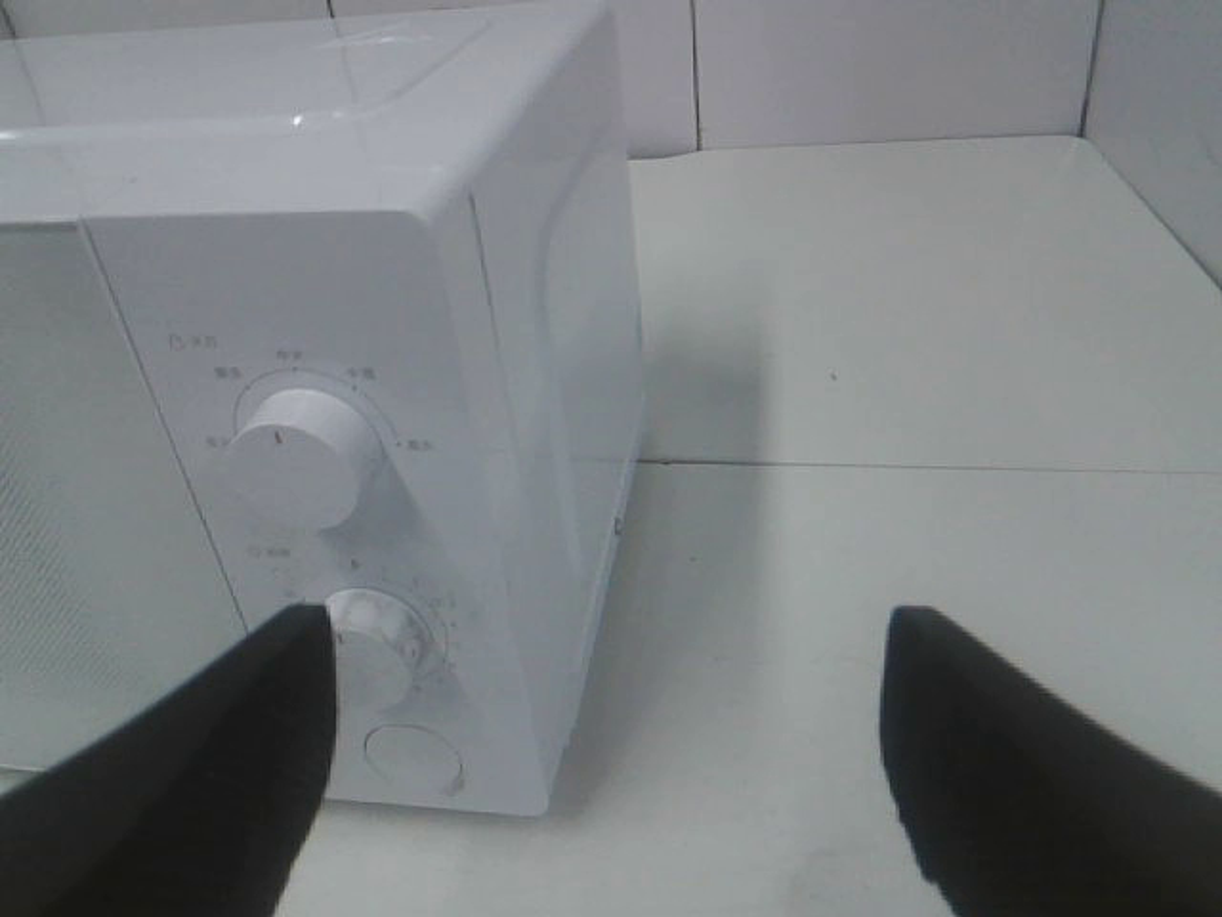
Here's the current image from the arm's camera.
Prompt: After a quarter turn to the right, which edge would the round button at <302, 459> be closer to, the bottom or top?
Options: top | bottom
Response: top

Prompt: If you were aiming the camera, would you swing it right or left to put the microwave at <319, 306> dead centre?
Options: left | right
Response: left

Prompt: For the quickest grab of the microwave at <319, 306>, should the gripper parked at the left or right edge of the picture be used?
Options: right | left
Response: left

